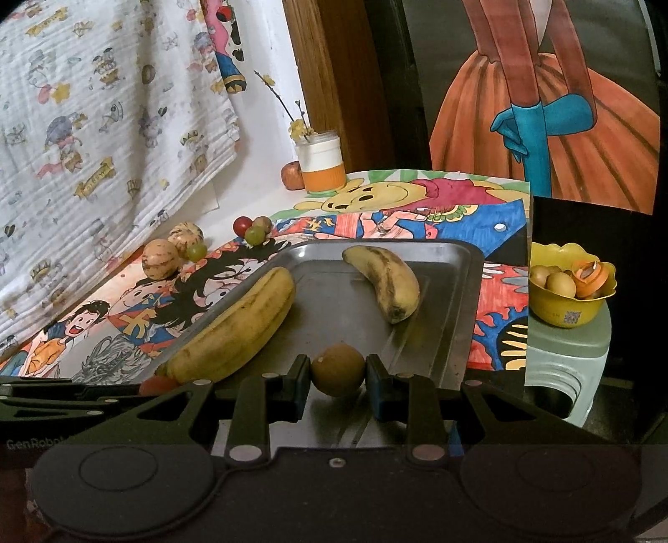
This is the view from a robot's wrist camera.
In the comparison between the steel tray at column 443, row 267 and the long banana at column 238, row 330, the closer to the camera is the long banana.
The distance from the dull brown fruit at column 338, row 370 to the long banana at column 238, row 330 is 9 cm.
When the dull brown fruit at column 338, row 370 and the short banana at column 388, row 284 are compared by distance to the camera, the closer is the dull brown fruit.
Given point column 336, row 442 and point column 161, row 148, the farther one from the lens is point column 161, row 148.
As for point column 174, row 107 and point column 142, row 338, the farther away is point column 174, row 107.
